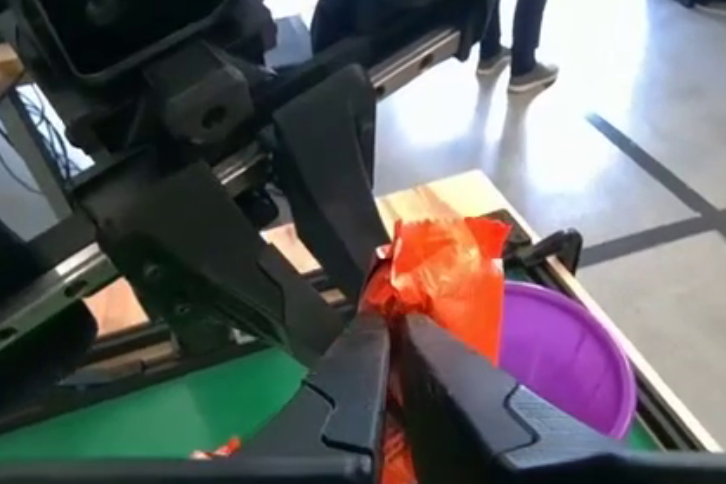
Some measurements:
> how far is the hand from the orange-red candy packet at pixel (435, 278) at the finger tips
0.5 inches.
